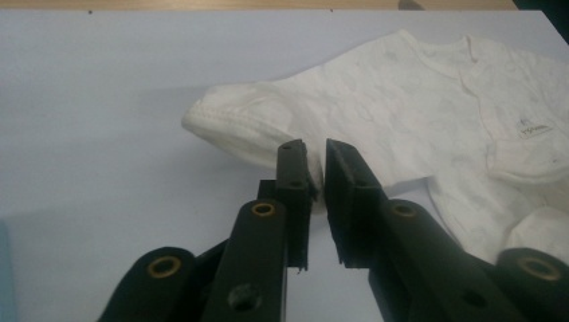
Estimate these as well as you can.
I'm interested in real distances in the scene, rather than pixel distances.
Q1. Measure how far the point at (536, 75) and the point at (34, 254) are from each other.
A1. approx. 20.0 inches

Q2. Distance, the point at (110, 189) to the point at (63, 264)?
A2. approx. 1.6 inches

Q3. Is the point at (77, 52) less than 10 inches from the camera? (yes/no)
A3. yes

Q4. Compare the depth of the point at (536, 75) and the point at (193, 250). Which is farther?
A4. the point at (536, 75)

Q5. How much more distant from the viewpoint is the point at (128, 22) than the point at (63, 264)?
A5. approx. 2.5 inches

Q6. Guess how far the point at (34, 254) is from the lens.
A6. approx. 5.3 inches

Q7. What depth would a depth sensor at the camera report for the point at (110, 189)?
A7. approx. 6.2 inches

